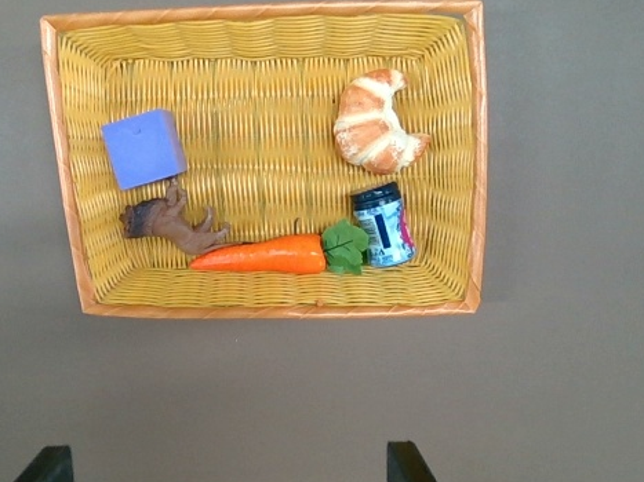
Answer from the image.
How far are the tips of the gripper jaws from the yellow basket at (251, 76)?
Around 438 millimetres
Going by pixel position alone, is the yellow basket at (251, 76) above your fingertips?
Yes
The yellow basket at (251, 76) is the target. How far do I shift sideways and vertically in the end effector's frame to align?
2 millimetres left; 196 millimetres up
